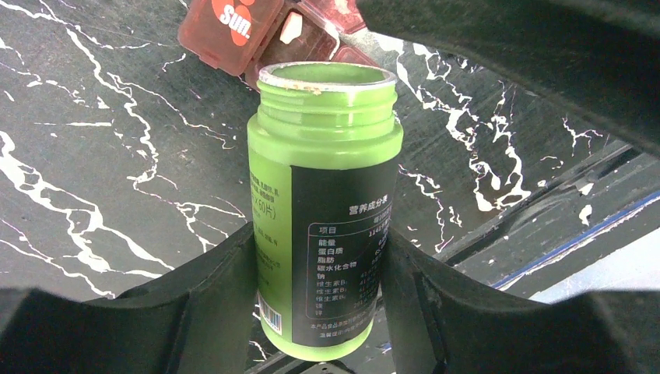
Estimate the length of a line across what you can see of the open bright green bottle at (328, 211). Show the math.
True size ≈ 4.5 cm
Opposite edges: (252, 211), (391, 211)
Size in the image = 391 − 252 = 139 px
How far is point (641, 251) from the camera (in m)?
0.351
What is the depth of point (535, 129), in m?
0.223
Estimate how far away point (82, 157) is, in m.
0.171
